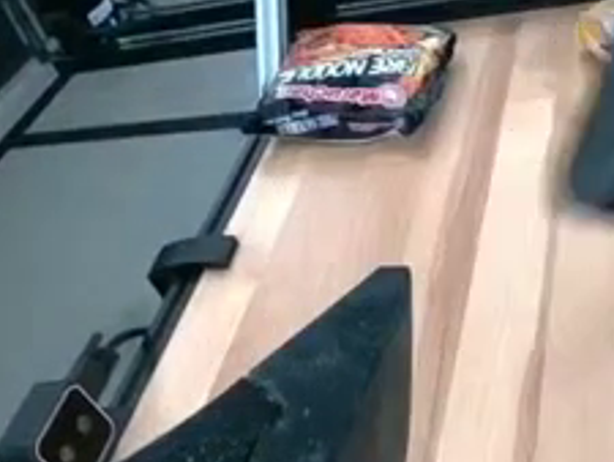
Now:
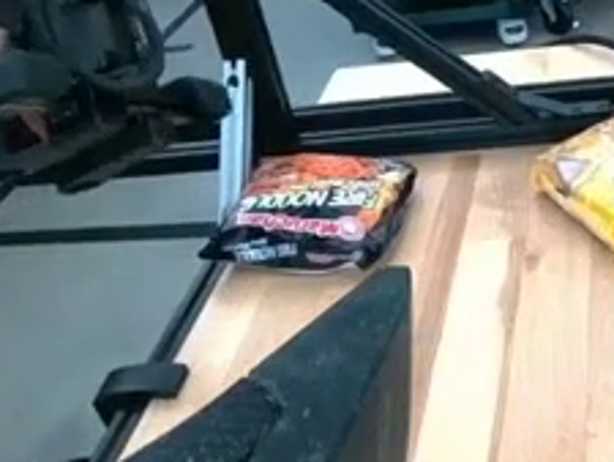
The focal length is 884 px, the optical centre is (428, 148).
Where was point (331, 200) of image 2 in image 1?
[371, 69]
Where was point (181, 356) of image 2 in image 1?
[230, 228]
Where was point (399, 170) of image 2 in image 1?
[439, 36]
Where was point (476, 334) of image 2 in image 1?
[523, 193]
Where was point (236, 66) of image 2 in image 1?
out of view
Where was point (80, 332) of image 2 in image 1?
[138, 222]
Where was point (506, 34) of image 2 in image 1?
out of view
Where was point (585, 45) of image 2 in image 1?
out of view
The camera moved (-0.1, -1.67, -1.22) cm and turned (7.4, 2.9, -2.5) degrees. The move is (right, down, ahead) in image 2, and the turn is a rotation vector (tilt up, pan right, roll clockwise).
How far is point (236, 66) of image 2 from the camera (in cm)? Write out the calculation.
Match in image 1: out of view, so can't triangulate
Depth ≈ 73.4 cm
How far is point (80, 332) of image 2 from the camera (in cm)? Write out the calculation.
Match in image 1: (138, 222)
Lens distortion: small
With the camera's turn undone = (138, 222) rotated by (-7.4, -2.9, 2.5) degrees = (76, 327)
Parallax in y = 327 - 332 = -5 px, too small to triangulate
Depth ≈ 199.0 cm
